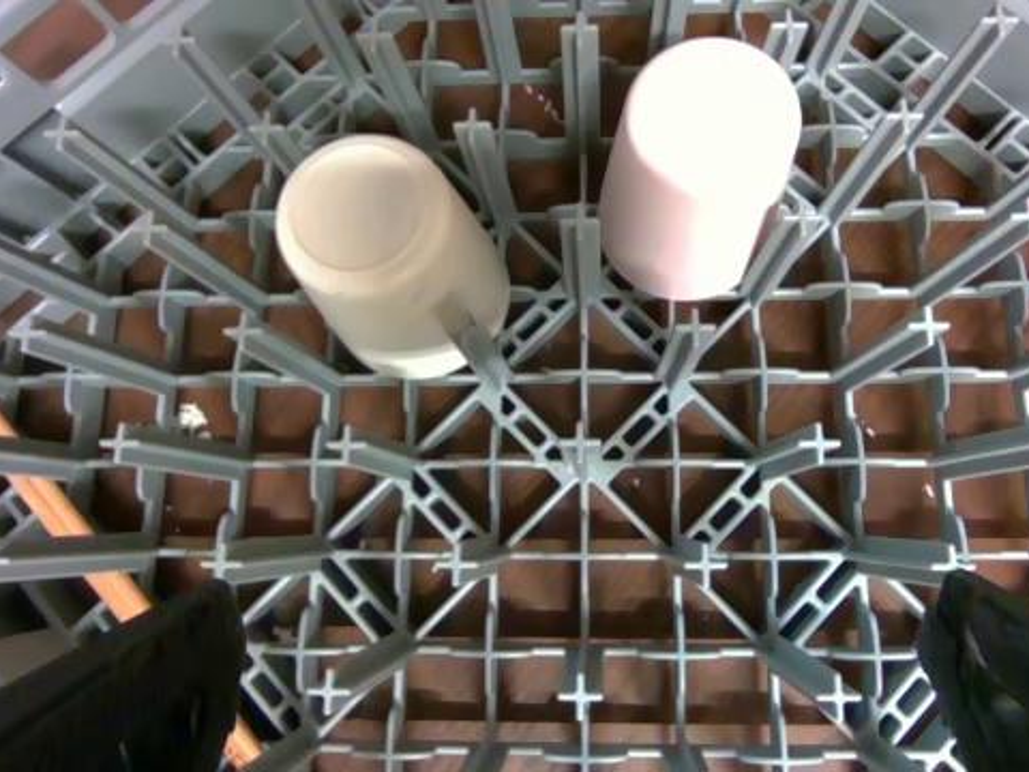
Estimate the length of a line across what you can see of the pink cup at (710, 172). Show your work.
Real size ≈ 6.0 cm
Edges: (614, 146), (784, 193)
Apparent size = √((784 - 614)² + (193 - 146)²) = 176 px
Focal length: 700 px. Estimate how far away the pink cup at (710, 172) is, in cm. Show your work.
Distance from the camera = focal length × real size / apparent size = 700 × 6.0 / 176 = 23.9 cm
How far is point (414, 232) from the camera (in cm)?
21.8
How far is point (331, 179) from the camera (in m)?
0.22
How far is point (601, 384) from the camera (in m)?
0.31
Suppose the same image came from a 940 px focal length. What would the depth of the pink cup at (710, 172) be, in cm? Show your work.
Distance from the camera = focal length × real size / apparent size = 940 × 6.0 / 176 = 32.0 cm
